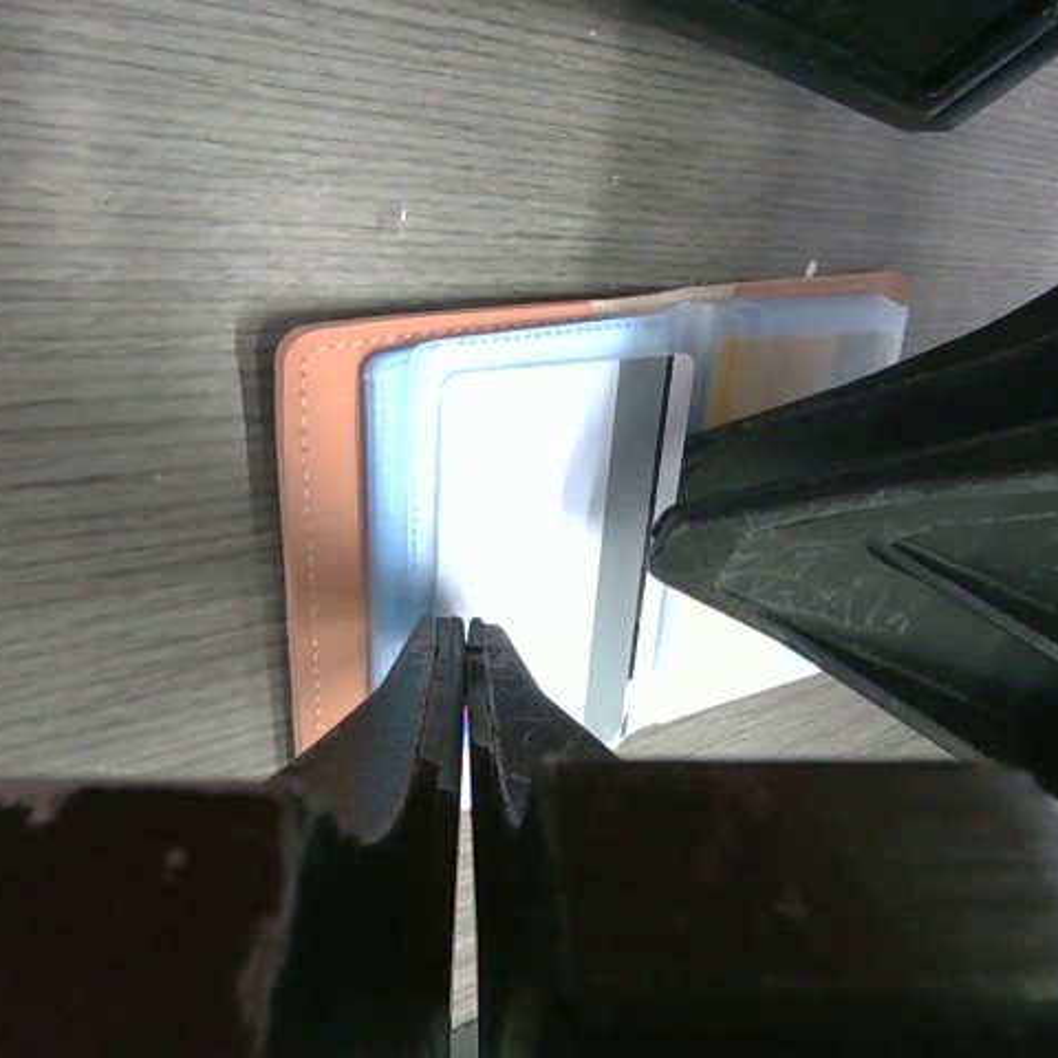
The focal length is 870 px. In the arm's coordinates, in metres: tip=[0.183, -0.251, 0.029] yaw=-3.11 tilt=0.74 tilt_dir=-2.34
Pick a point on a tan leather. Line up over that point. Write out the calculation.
Tan leather: pixel (325, 358)
Where the gripper would land: (411, 602)
Error right in the picture ≈ -0.016 m
Error up in the picture ≈ 0.049 m
Picture right, in the arm's axes = (cos(yaw), sin(yaw)) = (cos(-3.11), sin(-3.11)) = (-1.000, -0.032)
Picture up, in the arm's axes = (-sin(yaw), cos(yaw)) = (0.032, -1.000)
Move = error right × picture right + error up × picture up = -0.016 × (-1.000, -0.032) + 0.049 × (0.032, -1.000) = (0.018, -0.048) m
Goal = tip + move = (0.183, -0.251) + (0.018, -0.048) = (0.201, -0.299) m
Length of the move = √(0.018² + (-0.048)²) = 0.051 m
Lined up before moving (within 0.02 m)? 0.051 ≥ 0.02, so no
